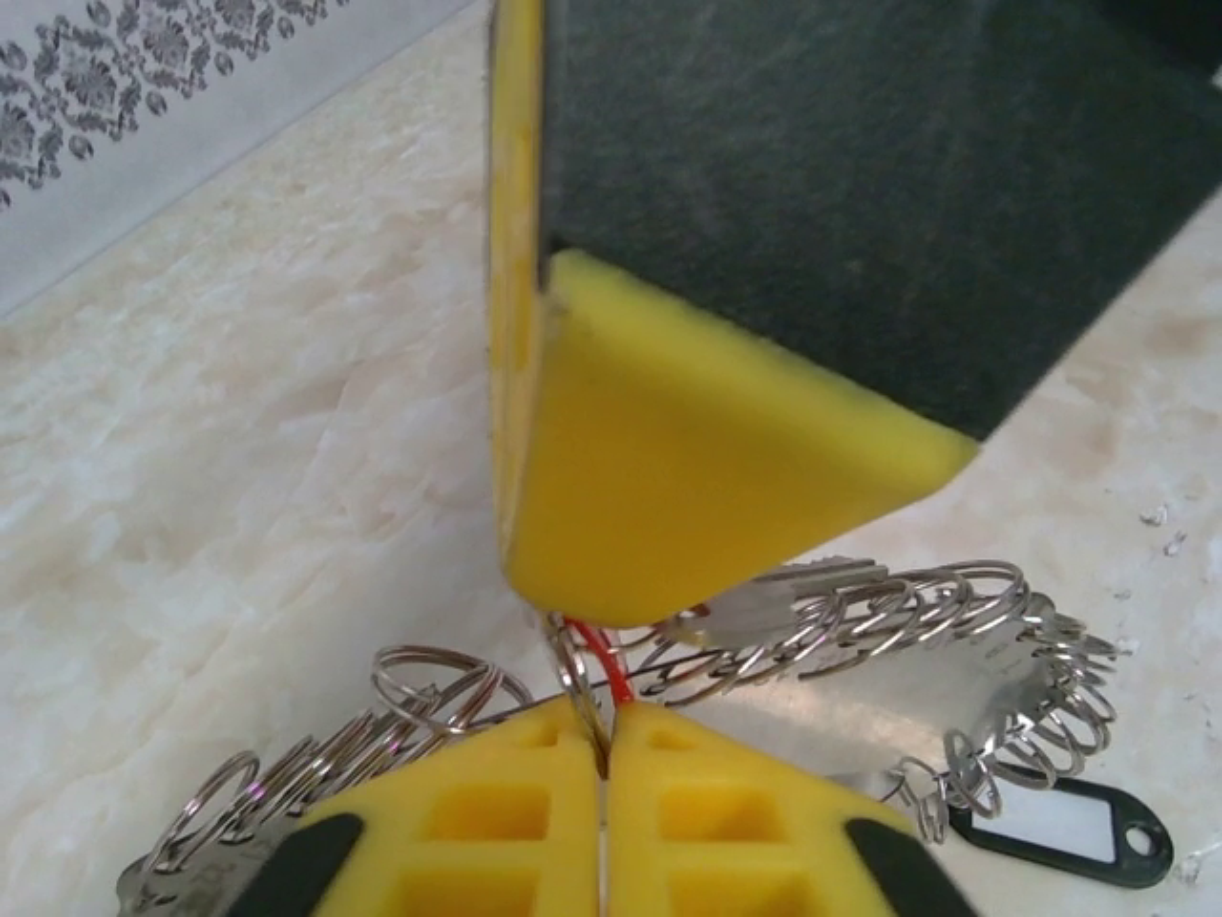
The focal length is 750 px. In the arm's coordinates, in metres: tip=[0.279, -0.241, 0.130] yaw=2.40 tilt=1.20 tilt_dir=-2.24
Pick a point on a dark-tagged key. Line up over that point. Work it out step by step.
Dark-tagged key: at (1062, 833)
Spot straight below the gripper: (604, 739)
Gap right in the picture ≈ 0.089 m
Gap up in the picture ≈ 0.018 m, ignoring height (the point only appears below the landing spot because of the viewpoint)
Picture right, in the arm's axes = (cos(yaw), sin(yaw)) = (cos(2.40), sin(2.40)) = (-0.737, 0.675)
Picture up, in the arm's axes = (-sin(yaw), cos(yaw)) = (-0.675, -0.737)
Move = gap right × picture right + gap up × picture up = 0.089 × (-0.737, 0.675) + 0.018 × (-0.675, -0.737) = (-0.078, 0.047) m
Goal = tip + move = (0.279, -0.241) + (-0.078, 0.047) = (0.201, -0.194) m
Length of the move = √((-0.078)² + 0.047²) = 0.091 m
Lined up before moving (within 0.02 m)? 0.091 ≥ 0.02, so no
